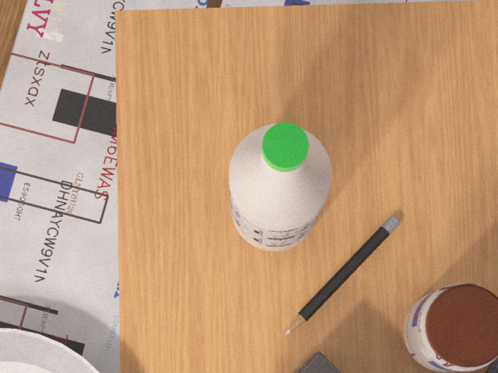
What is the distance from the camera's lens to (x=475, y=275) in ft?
3.591

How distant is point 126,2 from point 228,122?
0.473 ft

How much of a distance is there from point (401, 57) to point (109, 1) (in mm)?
268

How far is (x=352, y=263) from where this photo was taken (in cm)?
108.6

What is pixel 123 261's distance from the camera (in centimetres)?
109.5

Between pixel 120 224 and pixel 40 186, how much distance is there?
79 millimetres

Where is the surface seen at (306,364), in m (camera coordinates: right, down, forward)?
(0.047, 0.143, 1.009)

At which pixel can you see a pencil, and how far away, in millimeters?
(345,272), 1085 millimeters

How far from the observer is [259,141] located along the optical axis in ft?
2.923

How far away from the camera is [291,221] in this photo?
0.910 metres

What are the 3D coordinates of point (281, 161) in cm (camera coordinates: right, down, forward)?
(2.1, -1.6, 80.4)

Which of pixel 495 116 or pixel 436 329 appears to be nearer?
pixel 436 329

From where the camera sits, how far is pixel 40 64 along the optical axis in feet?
3.682

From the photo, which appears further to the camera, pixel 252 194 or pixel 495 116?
pixel 495 116

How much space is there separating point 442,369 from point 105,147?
352 millimetres

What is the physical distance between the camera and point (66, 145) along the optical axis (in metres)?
1.111

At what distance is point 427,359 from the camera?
3.310ft

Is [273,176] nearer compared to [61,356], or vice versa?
[273,176]
